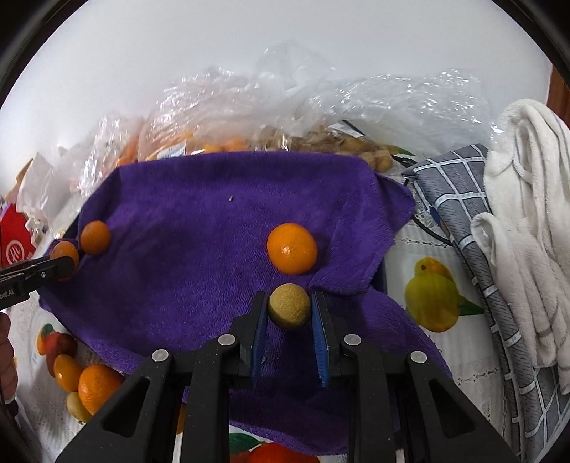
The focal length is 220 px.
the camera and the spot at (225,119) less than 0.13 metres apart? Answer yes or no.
no
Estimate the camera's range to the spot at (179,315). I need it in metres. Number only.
0.135
